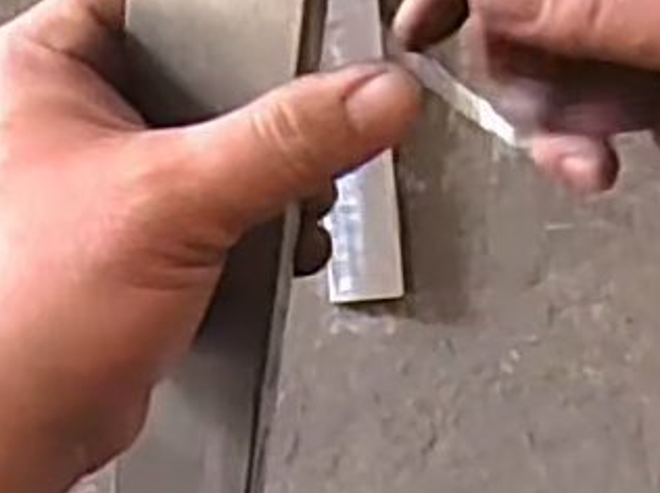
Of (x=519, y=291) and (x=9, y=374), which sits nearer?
(x=9, y=374)

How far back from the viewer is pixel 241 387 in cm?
37.2

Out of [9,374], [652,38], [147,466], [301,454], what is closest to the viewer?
[9,374]

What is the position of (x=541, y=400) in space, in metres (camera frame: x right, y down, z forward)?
(0.139, 0.101, 0.891)

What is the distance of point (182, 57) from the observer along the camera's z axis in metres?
0.322

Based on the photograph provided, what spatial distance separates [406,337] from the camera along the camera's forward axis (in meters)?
0.893

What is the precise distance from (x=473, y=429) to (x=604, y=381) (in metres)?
0.092

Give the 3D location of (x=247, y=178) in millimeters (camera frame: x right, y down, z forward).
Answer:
(-18, -15, 296)

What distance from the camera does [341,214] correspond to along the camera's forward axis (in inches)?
35.48

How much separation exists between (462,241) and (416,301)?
0.167 feet

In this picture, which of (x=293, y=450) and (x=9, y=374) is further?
(x=293, y=450)

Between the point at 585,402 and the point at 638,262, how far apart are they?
9.9 centimetres

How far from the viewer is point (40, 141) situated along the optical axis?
29.9 centimetres

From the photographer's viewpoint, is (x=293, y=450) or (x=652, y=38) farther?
(x=293, y=450)

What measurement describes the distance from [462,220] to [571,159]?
52.6cm

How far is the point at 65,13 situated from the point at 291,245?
8.1cm

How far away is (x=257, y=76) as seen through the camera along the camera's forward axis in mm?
317

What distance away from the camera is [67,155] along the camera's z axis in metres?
0.299

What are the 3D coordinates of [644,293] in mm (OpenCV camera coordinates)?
(207, 31, 894)

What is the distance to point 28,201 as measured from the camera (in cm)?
29.4

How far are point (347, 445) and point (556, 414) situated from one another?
13.8 cm

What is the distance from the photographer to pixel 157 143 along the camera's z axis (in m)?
0.298

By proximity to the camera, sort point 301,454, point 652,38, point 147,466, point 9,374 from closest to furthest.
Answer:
point 9,374 → point 652,38 → point 147,466 → point 301,454
